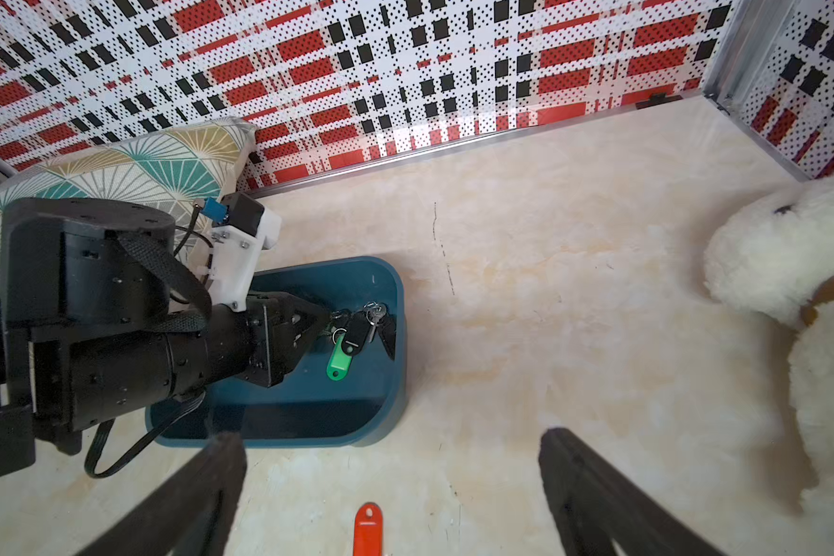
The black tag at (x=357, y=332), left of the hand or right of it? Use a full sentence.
To grasp the black tag at (x=357, y=332), the jaws have to slide left.
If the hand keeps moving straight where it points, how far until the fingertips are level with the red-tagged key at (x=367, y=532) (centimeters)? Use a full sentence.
The remaining forward travel before the fingers are even with the red-tagged key at (x=367, y=532) is 7.5 cm.
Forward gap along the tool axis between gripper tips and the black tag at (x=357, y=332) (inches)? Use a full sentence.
The axial distance from the jaws to the black tag at (x=357, y=332) is 8.7 in.
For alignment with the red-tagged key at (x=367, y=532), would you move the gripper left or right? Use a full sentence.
In this image, the red-tagged key at (x=367, y=532) sits on the gripper's left.
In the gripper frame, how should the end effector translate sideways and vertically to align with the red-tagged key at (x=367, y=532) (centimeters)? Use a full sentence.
The in-plane displacement from the gripper axis to the red-tagged key at (x=367, y=532) amounts to 1.8 cm to the left and 18.9 cm down.
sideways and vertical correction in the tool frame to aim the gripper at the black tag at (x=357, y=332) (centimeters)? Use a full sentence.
To center the black tag at (x=357, y=332) on the tool axis, the gripper moves 3.6 cm to the left and 11.8 cm down.
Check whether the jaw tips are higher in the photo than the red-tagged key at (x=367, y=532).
Yes.
